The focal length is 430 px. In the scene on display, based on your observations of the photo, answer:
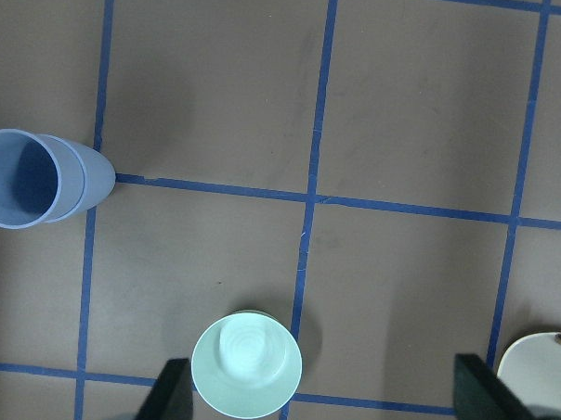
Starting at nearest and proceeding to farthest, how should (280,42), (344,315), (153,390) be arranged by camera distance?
(153,390) → (280,42) → (344,315)

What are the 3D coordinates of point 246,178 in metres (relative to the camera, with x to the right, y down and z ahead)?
(-0.038, -0.036, 0.489)

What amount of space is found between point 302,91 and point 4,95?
13.04 inches

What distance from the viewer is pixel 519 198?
19.25 inches

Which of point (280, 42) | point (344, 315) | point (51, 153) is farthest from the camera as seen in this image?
point (344, 315)

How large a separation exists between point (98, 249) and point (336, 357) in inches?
11.96

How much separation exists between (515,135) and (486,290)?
0.594 ft

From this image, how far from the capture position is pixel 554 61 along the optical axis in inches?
18.63

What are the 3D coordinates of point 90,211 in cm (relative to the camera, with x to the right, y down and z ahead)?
(-21.6, 0.2, 49.4)

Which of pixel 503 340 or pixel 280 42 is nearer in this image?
pixel 280 42

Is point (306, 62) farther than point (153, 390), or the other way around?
point (306, 62)

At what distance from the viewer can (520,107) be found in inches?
18.85

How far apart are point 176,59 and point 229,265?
0.238 m

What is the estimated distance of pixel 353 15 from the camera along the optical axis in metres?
0.469

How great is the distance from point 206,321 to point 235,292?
48 millimetres

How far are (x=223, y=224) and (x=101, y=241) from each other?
5.55 inches

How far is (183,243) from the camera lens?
0.497 meters

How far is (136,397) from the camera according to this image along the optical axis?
511 millimetres

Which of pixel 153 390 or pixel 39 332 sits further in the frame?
pixel 39 332

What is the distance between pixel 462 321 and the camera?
503mm

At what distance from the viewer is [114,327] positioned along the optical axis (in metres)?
0.506

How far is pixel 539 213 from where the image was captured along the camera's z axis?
1.609 ft

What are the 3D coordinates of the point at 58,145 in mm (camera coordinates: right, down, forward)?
(-190, -56, 372)
